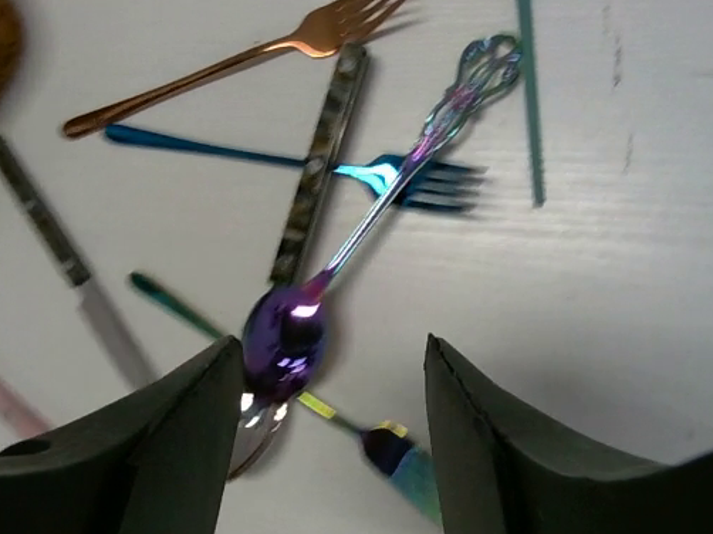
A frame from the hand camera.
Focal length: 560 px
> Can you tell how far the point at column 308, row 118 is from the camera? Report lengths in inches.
It's roughly 10.6 inches from the lens.
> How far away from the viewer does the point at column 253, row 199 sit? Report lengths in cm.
Its depth is about 27.8 centimeters.
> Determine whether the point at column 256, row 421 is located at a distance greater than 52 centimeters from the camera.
no
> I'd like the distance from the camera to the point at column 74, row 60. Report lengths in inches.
Around 12.6 inches.
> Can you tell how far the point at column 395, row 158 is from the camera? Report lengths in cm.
I'd estimate 25.1 centimeters.
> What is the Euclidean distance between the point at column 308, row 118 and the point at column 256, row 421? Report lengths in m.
Best guess: 0.148 meters.
